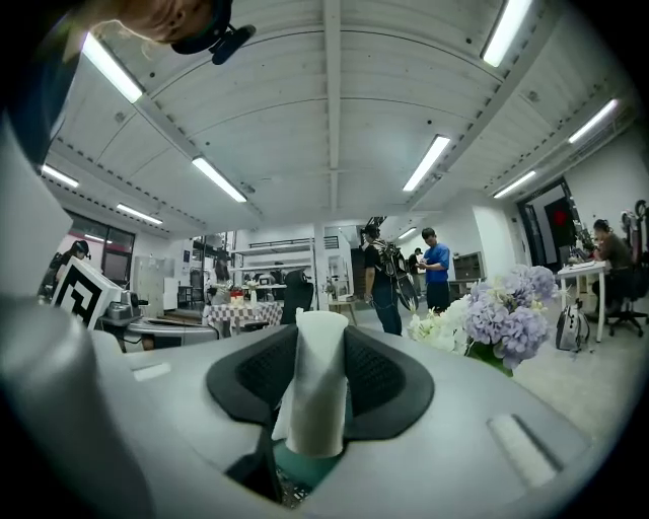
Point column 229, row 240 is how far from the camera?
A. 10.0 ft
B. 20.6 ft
B. 20.6 ft

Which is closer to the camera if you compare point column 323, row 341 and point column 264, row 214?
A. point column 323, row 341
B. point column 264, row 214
A. point column 323, row 341

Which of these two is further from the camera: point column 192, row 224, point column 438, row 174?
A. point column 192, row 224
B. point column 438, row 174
A. point column 192, row 224

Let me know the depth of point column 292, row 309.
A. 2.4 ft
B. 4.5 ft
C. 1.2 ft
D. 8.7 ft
B. 4.5 ft

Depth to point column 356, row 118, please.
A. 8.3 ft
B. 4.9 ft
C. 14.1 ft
B. 4.9 ft

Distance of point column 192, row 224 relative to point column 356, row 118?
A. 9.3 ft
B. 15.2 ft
B. 15.2 ft

